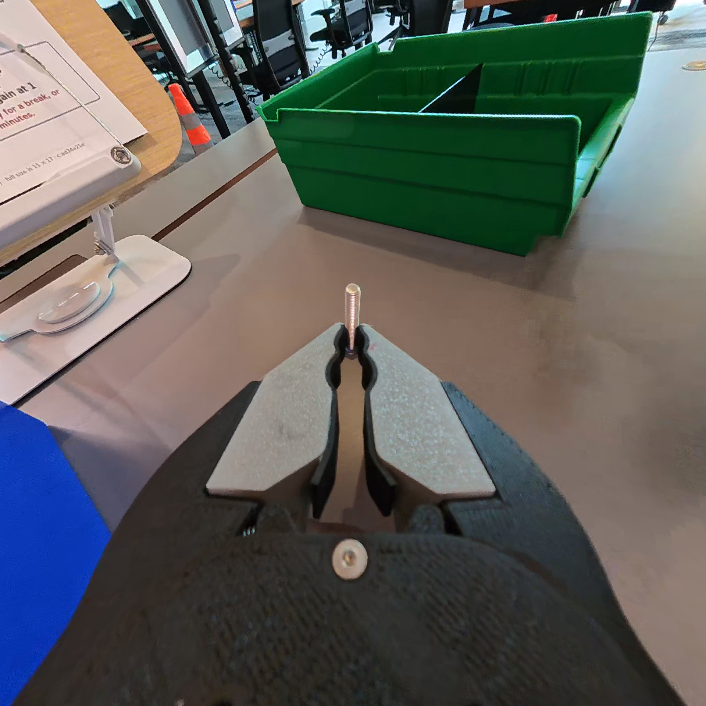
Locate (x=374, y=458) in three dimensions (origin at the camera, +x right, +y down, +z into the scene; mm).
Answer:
(5, 26, 72)

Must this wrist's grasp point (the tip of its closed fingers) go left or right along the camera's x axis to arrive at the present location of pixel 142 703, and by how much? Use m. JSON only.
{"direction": "left", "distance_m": 0.025}

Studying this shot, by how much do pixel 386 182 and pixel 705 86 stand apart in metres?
0.450

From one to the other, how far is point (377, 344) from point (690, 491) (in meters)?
0.169

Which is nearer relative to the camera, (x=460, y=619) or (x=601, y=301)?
(x=460, y=619)

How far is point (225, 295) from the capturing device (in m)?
0.294

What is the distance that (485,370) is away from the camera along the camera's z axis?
0.646 feet

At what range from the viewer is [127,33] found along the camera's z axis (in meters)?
3.204

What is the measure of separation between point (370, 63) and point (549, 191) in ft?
1.086

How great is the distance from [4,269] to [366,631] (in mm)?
1825

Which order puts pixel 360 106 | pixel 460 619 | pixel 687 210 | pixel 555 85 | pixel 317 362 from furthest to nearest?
pixel 360 106 > pixel 555 85 > pixel 687 210 > pixel 317 362 > pixel 460 619

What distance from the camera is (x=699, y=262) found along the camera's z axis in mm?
216

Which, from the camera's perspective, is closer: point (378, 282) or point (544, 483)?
point (544, 483)

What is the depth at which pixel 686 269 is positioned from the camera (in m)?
0.215

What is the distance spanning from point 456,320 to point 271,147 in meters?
0.490

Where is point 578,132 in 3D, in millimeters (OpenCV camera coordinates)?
(128, -125, 168)

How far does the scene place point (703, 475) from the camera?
144 mm

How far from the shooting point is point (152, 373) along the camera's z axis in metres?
0.251

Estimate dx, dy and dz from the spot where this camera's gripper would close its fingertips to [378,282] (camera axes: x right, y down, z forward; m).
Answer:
(0.023, -0.049, 0.114)

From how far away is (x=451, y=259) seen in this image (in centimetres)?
26.6

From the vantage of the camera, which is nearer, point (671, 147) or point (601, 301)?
point (601, 301)

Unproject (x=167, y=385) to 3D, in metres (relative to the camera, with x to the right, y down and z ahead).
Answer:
(-0.150, 0.026, 0.239)

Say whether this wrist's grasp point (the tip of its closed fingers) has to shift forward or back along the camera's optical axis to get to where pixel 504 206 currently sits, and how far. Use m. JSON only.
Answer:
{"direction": "forward", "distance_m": 0.072}

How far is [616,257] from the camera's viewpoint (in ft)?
0.766

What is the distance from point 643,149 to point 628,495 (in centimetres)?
37.0

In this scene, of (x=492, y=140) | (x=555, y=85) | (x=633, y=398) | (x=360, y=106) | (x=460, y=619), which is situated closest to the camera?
(x=460, y=619)

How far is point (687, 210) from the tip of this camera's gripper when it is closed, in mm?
317
